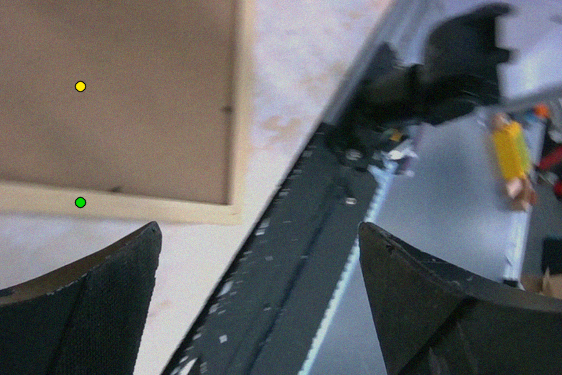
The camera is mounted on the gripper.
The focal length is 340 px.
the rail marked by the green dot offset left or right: 11.4 centimeters left
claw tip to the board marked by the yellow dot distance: 16.5 centimeters
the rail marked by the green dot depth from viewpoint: 21.3 centimeters
